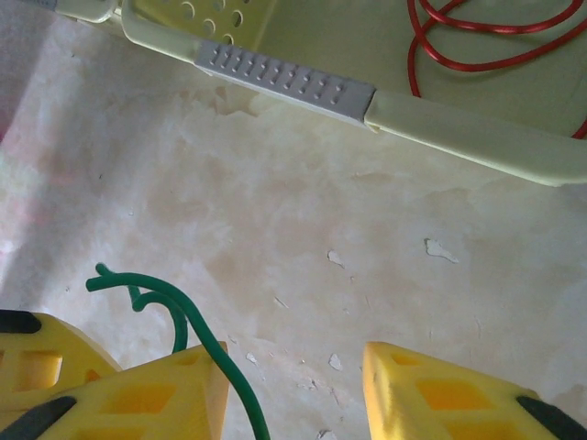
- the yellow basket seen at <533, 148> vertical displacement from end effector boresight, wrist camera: up by 5 centimeters
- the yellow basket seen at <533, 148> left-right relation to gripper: right
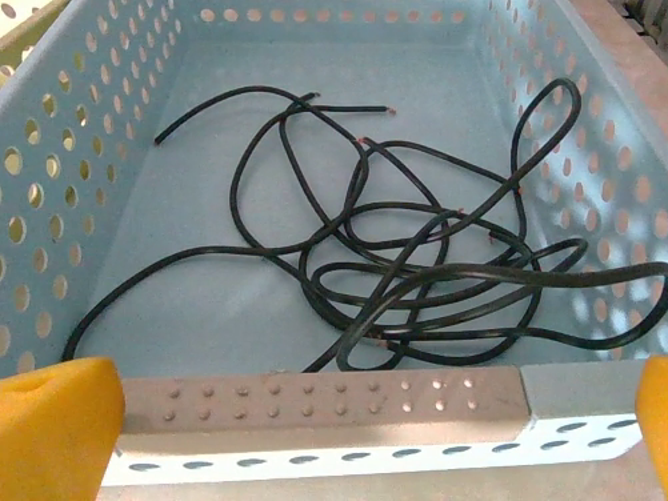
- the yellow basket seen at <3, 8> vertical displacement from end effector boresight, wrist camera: up by 4 centimeters
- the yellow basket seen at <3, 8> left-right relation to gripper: left
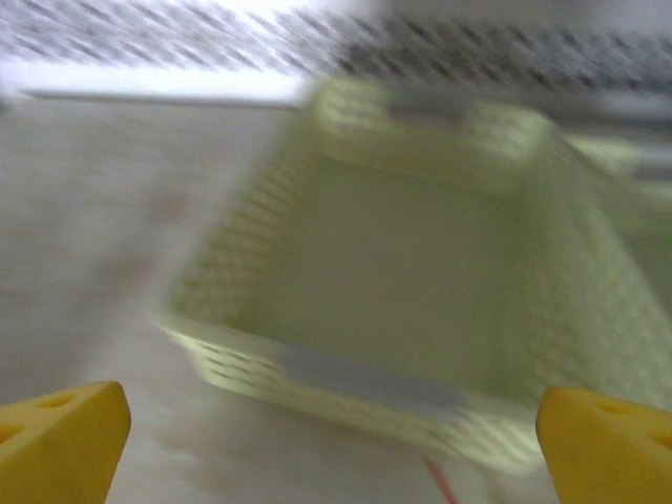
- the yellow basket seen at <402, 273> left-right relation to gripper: right
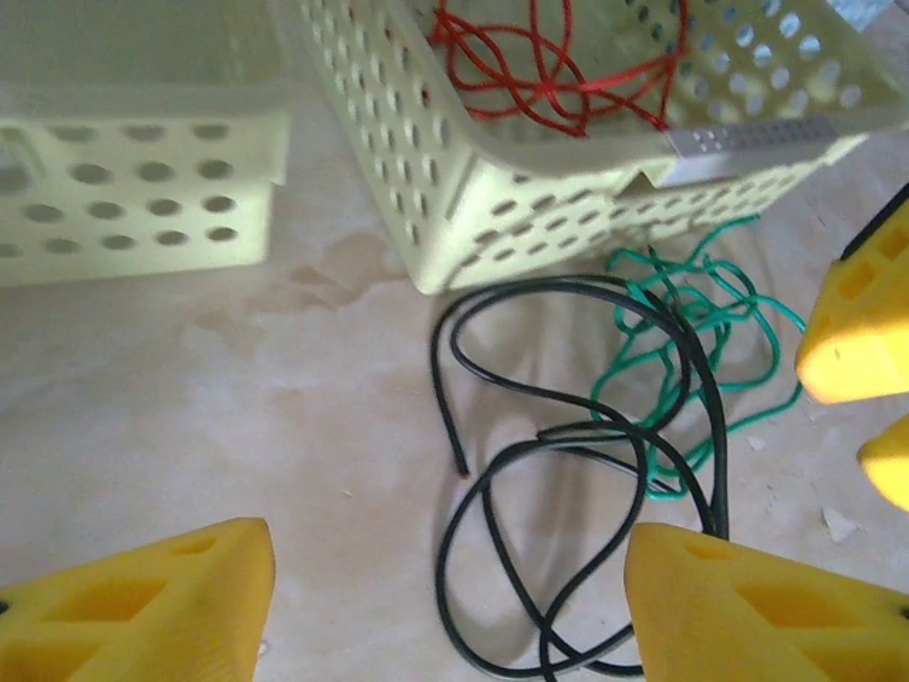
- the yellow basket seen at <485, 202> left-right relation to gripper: right
